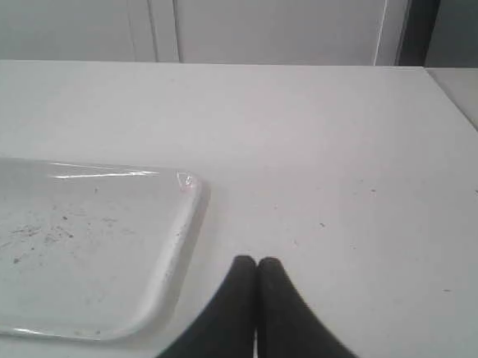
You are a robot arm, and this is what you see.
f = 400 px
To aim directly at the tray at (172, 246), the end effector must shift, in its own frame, down.
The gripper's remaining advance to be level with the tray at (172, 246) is 20.4cm.
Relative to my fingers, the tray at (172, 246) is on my left.
